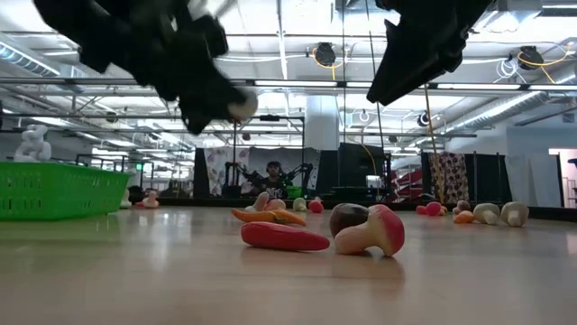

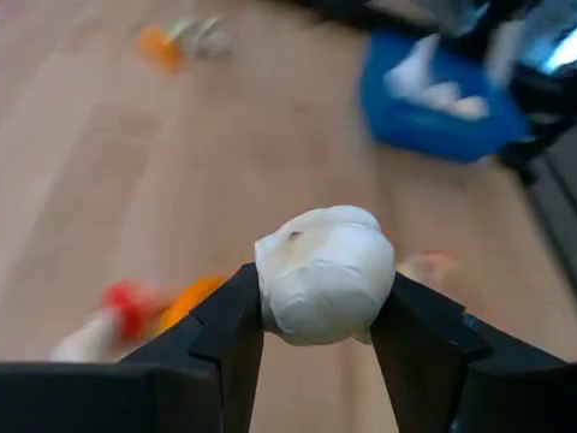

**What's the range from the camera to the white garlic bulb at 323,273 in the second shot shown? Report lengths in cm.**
~8.4 cm.

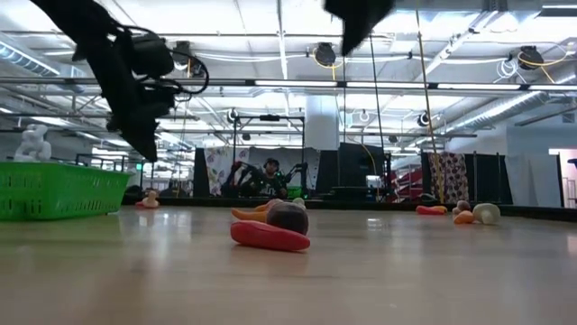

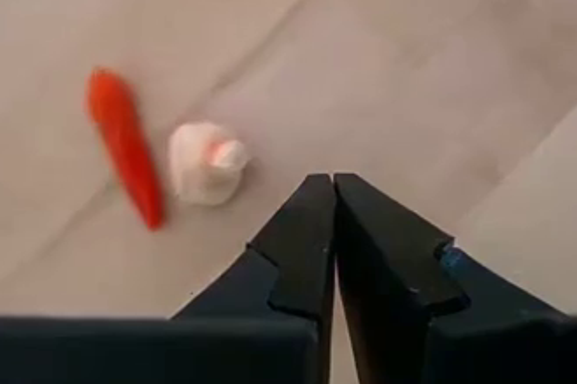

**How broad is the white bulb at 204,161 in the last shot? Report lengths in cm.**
~2.6 cm.

